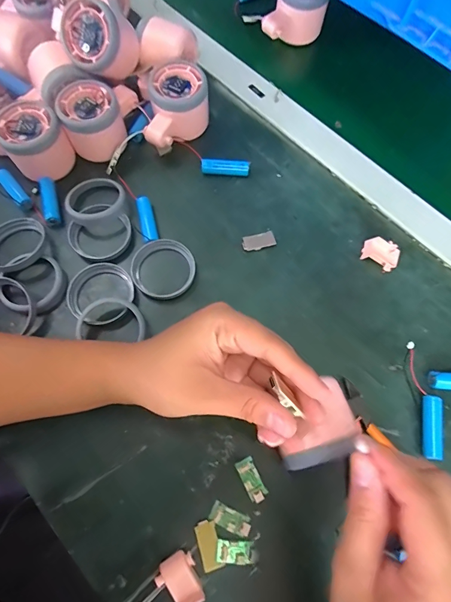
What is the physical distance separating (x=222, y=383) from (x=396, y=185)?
0.300m

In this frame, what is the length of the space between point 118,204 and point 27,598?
362mm

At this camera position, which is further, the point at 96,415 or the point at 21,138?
the point at 21,138

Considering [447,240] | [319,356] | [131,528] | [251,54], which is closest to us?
[131,528]

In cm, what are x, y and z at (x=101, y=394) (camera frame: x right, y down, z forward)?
(-8.1, 6.1, 23.1)

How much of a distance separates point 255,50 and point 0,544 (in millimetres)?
629

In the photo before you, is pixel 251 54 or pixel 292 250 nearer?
pixel 292 250

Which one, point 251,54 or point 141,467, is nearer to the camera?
point 141,467

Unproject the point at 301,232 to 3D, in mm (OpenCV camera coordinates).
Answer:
(76, -68, 352)

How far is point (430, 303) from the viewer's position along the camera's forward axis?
1.090 feet

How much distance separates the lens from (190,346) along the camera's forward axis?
20.9 cm

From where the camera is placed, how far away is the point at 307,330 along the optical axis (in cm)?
32.4

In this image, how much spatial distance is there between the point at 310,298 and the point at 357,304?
4.4cm

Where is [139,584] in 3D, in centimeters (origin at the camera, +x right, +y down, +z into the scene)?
(-6.2, 20.5, 25.6)

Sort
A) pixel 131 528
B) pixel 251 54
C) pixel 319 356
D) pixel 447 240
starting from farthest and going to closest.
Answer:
pixel 251 54
pixel 447 240
pixel 319 356
pixel 131 528

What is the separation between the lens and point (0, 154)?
0.352m

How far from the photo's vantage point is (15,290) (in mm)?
331

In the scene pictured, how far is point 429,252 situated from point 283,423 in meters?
0.262

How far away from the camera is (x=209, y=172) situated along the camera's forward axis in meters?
0.369

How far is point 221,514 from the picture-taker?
27.0cm

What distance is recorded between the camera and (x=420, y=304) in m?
0.331

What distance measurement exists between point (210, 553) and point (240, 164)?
0.344 meters

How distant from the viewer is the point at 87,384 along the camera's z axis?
22.6 cm
